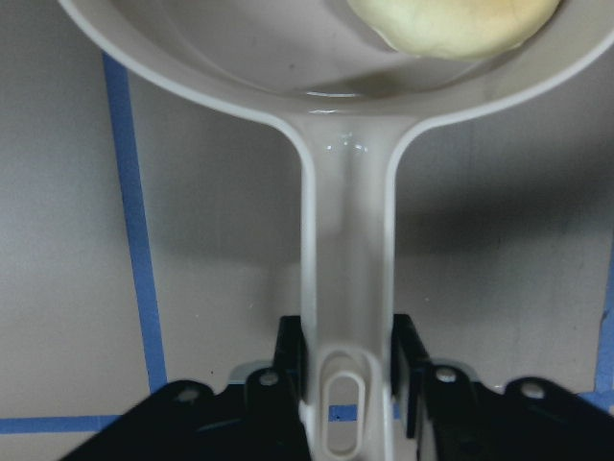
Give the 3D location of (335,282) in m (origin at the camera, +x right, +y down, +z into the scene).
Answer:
(0.007, 0.018, 0.151)

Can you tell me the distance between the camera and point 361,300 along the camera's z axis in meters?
0.15

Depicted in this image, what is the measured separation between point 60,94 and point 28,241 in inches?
2.85

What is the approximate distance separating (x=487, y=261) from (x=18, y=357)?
0.24 m

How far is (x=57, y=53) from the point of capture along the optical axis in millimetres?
196

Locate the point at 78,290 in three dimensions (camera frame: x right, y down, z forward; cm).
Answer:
(-11.8, 3.0, 22.3)

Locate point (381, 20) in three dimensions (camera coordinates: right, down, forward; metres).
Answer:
(0.025, -0.079, 0.170)

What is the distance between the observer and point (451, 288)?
22.6cm

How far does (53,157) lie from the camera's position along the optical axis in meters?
0.21

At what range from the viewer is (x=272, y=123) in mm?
141

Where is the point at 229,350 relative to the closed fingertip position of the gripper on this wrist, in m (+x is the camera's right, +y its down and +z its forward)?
(-0.056, 0.024, 0.073)

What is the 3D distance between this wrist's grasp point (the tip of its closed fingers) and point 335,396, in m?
0.09

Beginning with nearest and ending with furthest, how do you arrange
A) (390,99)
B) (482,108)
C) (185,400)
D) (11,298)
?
(185,400) < (482,108) < (390,99) < (11,298)

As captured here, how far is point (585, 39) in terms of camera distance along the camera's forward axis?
156mm

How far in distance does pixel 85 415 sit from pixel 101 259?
3.50 inches

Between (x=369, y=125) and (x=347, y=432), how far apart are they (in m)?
0.17

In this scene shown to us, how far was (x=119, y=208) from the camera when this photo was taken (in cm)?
21.3

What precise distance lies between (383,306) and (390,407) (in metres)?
0.03

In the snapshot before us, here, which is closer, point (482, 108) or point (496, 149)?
point (482, 108)

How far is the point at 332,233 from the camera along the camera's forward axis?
0.494 ft

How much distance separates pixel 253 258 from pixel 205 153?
0.06 meters

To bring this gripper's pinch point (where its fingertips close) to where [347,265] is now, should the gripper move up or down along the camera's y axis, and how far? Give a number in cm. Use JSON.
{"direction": "up", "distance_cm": 2.6}

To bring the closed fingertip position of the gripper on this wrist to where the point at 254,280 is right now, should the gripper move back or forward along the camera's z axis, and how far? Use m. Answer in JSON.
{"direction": "forward", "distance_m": 0.064}

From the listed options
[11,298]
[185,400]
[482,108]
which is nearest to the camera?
[185,400]

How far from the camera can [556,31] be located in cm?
17.3

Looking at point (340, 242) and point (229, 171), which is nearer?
point (340, 242)

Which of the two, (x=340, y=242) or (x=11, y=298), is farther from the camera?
(x=11, y=298)
